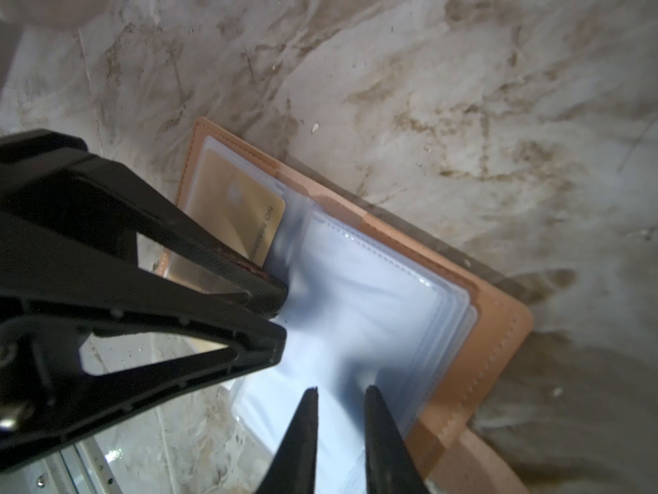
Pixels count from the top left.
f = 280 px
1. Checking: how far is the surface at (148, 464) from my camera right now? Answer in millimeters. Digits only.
186
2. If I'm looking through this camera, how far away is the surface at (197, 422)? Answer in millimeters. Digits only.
159
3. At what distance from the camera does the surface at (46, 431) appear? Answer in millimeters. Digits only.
78
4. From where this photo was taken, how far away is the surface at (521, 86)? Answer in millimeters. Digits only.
78
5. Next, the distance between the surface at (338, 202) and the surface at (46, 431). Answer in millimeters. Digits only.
106
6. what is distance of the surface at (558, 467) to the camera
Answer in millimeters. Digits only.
75
